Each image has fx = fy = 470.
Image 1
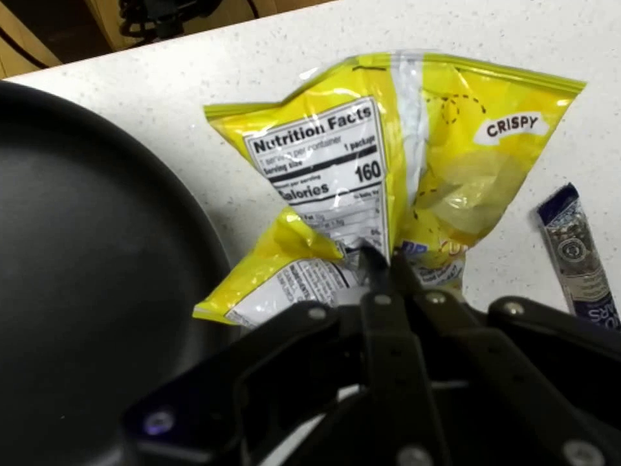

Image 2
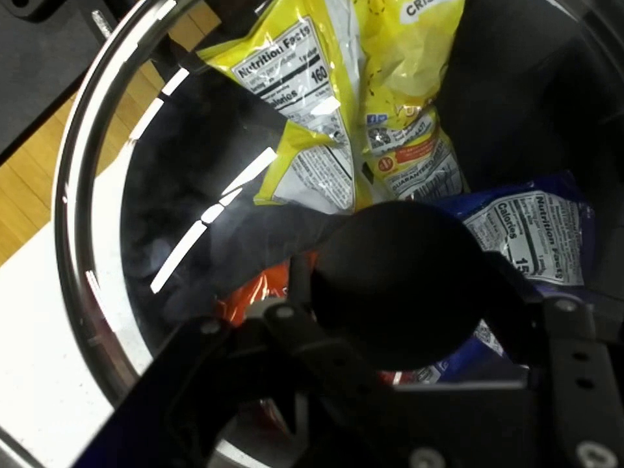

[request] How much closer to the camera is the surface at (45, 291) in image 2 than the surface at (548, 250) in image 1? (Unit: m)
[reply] 0.074 metres
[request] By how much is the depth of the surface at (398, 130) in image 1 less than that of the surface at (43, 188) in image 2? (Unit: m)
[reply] 1.053 metres
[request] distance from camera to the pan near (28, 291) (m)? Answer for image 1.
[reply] Roughly 0.292 metres
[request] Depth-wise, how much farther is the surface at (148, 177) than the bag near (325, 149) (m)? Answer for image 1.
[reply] Roughly 0.124 metres
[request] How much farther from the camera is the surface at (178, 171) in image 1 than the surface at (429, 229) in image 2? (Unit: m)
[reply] 0.159 metres
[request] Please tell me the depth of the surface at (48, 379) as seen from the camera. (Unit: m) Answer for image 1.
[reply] Roughly 0.298 metres
